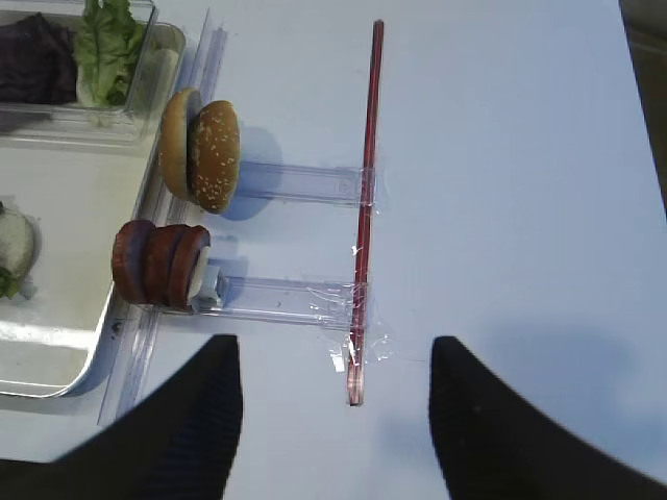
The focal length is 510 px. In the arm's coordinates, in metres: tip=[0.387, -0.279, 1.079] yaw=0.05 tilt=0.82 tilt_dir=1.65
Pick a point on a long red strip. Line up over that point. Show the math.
Long red strip: pixel (357, 328)
Spot straight below the gripper: (340, 442)
Offset right in the picture ~ 0.014 m
Offset up in the picture ~ 0.084 m
Picture right, in the arm's axes = (cos(yaw), sin(yaw)) = (cos(0.05), sin(0.05)) = (0.999, 0.050)
Picture up, in the arm's axes = (-sin(yaw), cos(yaw)) = (-0.050, 0.999)
Move = offset right * picture right + offset up * picture up = 0.014 * (0.999, 0.050) + 0.084 * (-0.050, 0.999) = (0.010, 0.085) m
New position = tip + move = (0.387, -0.279) + (0.010, 0.085) = (0.397, -0.194) m
Distance to move = sqrt(0.010**2 + 0.085**2) = 0.086 m
Lined up before moving (within 0.02 m)? 0.086 >= 0.02, so no
